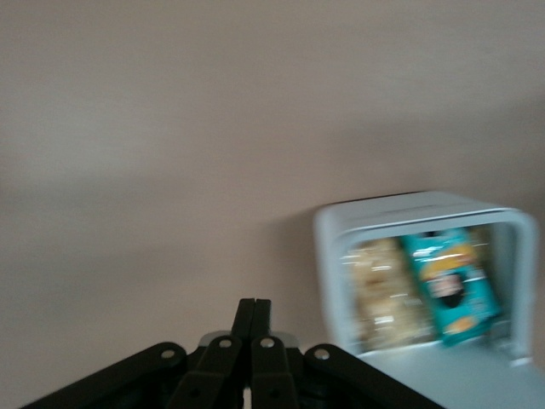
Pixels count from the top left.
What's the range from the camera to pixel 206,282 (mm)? 374 millimeters.
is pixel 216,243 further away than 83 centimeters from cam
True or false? False.
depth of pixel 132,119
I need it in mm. 332 millimeters.
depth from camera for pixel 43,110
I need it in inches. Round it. 13 inches.
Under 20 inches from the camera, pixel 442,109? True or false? True.
